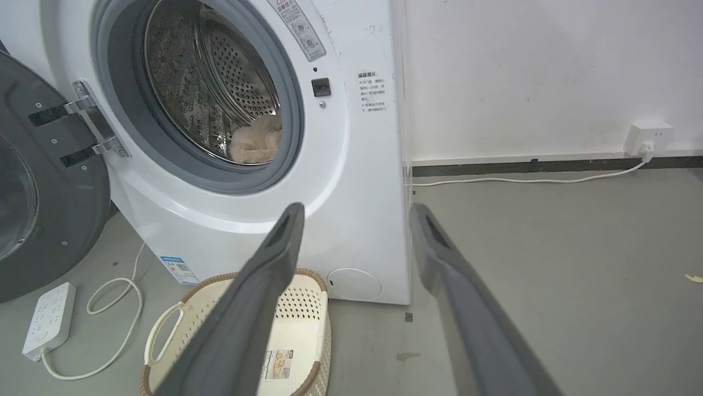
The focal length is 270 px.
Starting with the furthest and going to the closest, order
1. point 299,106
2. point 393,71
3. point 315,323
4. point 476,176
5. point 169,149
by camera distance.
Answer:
point 476,176 → point 315,323 → point 169,149 → point 299,106 → point 393,71

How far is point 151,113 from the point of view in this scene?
497 mm

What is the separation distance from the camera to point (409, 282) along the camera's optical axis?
0.523 metres

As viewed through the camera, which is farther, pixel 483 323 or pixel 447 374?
pixel 447 374

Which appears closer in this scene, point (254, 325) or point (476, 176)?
point (254, 325)

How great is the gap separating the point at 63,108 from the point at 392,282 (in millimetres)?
629

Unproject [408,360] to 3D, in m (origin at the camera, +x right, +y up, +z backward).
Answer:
(0.114, -0.315, -0.500)

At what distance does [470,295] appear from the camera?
71 millimetres

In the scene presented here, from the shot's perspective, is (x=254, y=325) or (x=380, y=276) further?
(x=380, y=276)

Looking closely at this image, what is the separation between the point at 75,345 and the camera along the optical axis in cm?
64.3

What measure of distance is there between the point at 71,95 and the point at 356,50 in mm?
483

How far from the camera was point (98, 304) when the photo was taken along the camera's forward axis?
744mm

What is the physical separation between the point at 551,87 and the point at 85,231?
1.131 metres

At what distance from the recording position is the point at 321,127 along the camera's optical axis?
376 mm

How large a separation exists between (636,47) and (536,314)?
2.339 feet

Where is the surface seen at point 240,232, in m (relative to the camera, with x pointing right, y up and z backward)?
(-0.210, -0.075, -0.523)

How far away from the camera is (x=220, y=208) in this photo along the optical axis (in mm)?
522

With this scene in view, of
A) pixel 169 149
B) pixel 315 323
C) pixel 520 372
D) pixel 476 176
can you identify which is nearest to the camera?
pixel 520 372

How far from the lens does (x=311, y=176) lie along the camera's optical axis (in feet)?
1.411

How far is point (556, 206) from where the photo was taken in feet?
2.428

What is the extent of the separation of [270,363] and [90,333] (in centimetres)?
53.3

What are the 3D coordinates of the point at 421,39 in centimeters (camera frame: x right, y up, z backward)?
(19.9, 41.9, -72.4)

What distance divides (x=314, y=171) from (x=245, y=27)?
20.6 centimetres
